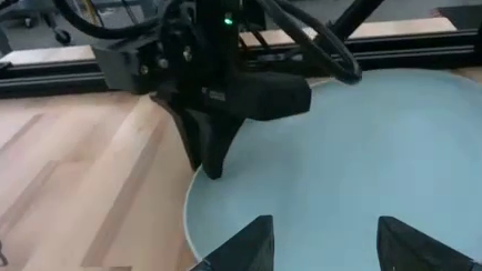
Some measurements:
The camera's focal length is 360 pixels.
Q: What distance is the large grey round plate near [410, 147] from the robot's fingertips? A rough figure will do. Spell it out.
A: Twenty-four centimetres
